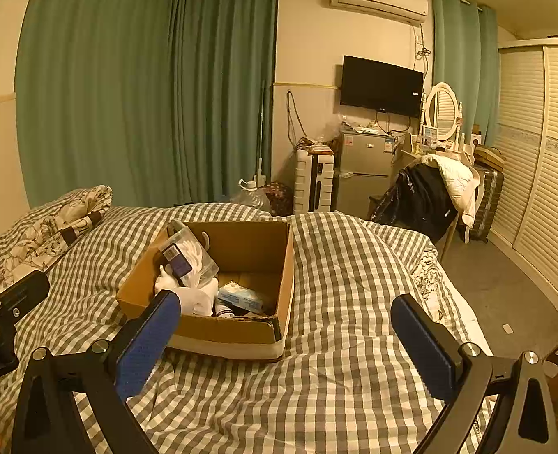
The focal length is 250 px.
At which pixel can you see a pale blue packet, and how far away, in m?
[242,298], 0.353 m

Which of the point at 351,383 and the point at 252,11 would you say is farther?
the point at 252,11

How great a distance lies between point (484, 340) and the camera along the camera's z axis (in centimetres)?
37.0

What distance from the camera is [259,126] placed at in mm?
2107

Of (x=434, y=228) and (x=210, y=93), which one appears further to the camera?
(x=210, y=93)

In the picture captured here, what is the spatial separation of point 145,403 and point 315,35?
93.26 inches

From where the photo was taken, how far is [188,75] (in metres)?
1.86

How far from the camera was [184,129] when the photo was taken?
82.11 inches

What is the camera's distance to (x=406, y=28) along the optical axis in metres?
1.53

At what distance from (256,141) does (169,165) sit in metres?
0.83

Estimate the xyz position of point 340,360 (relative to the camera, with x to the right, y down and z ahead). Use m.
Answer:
(0.068, 0.152, 0.253)

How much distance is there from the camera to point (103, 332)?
272 millimetres

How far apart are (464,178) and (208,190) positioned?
209.7 centimetres

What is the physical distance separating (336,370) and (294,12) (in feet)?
7.87

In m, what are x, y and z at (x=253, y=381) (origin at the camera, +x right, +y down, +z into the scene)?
(-0.033, 0.194, 0.275)

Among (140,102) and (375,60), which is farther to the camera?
(375,60)

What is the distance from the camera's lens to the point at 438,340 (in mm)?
67

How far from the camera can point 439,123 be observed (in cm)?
179.8
